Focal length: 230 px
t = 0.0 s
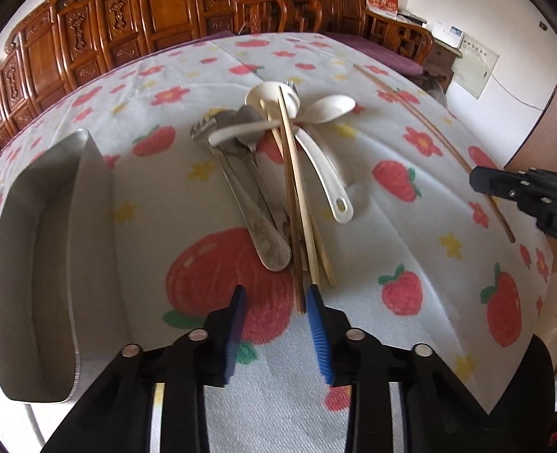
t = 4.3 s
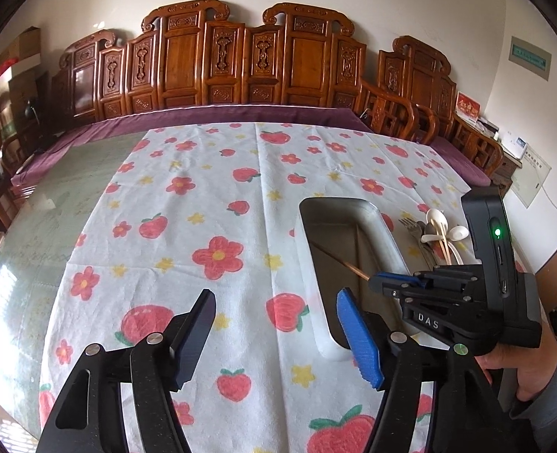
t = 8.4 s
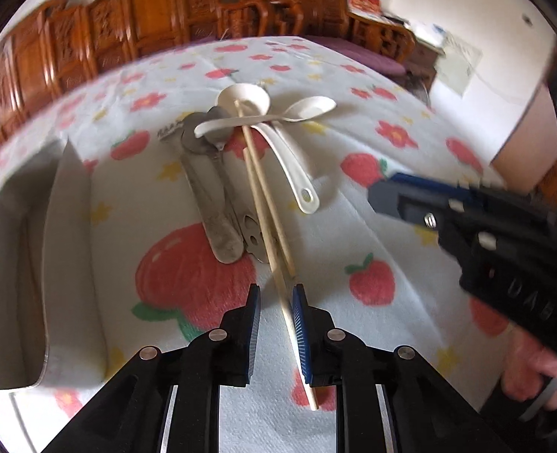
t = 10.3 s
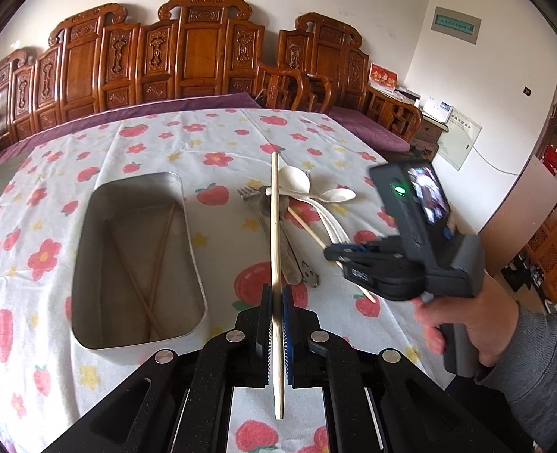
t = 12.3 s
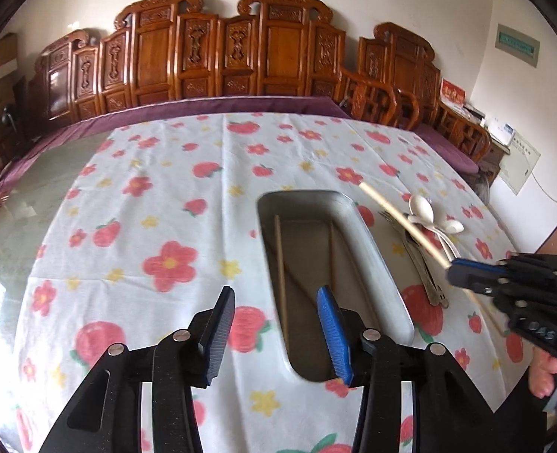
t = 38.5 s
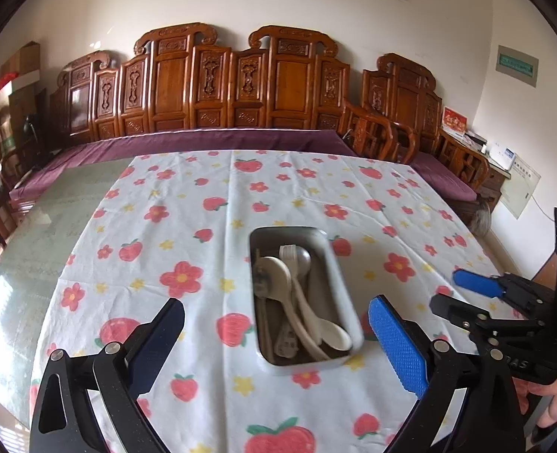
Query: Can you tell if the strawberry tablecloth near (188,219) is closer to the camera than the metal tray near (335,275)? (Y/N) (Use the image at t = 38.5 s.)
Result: N.
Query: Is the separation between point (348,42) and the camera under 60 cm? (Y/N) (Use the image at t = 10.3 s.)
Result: N.
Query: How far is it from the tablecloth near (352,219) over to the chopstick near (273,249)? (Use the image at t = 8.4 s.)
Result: 6.4 cm.
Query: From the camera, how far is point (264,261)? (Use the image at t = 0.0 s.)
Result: 13.9 cm.
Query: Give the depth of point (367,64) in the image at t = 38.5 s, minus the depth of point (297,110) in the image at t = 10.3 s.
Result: 32.1 cm.
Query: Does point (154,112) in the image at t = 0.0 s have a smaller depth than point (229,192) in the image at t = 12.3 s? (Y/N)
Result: Y.
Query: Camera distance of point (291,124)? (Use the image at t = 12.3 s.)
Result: 55.6 cm.
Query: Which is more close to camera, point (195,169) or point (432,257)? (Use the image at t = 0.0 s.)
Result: Point (432,257).
